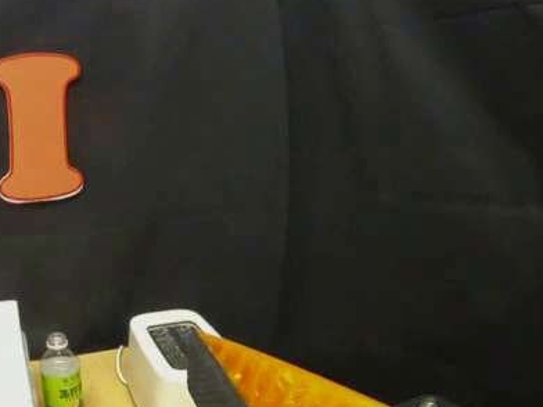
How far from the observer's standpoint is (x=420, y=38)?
79.7 cm

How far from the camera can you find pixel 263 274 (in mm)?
1103

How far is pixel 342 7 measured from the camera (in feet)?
2.979

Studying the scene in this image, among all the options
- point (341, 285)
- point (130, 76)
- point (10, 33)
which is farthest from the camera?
point (341, 285)

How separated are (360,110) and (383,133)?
0.079 metres

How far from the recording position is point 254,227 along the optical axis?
1039mm

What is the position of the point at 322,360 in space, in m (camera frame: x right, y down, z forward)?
(0.169, 0.456, 1.107)

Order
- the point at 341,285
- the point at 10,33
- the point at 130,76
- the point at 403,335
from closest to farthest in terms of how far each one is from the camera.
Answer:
the point at 10,33 → the point at 130,76 → the point at 403,335 → the point at 341,285

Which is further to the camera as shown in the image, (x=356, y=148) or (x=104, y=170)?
(x=356, y=148)

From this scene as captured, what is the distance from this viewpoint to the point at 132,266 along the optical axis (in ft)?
2.903

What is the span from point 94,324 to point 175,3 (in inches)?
31.26

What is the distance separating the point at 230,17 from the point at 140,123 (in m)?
0.335

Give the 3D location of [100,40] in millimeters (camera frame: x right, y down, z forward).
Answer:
(-305, -349, 730)

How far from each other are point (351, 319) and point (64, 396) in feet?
2.262

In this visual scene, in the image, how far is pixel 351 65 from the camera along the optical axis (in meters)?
0.935

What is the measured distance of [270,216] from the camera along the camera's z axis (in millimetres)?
1061

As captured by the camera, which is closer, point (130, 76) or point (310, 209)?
point (130, 76)

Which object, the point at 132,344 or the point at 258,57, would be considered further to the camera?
the point at 258,57

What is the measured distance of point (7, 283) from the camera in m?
0.728

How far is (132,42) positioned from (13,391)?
71.9 centimetres

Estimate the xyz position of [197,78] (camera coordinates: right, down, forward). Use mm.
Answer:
(-144, -291, 870)

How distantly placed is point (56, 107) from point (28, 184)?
173mm

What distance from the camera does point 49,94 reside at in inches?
27.03
